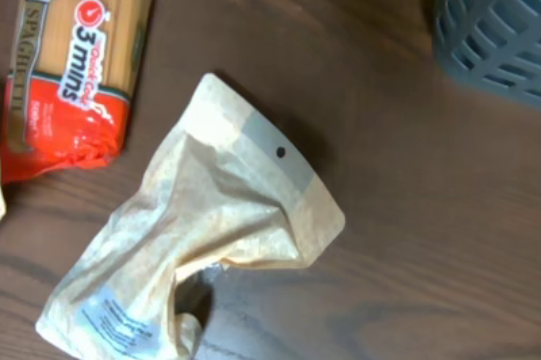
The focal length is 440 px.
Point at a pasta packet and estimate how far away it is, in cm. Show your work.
Location: (80, 34)
Opposite edges: (9, 78), (130, 97)
Size in pixels = sqrt((130 - 9)^2 + (97 - 78)^2) = 122 px
Physical size: about 7.7 cm
Depth = focal length * physical size / size in pixels = 440 * 7.7 / 122 = 27.8 cm
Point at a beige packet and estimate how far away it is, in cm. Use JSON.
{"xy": [230, 207], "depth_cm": 29.1}
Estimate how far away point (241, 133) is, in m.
0.309
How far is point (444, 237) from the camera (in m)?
0.344
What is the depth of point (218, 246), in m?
0.281
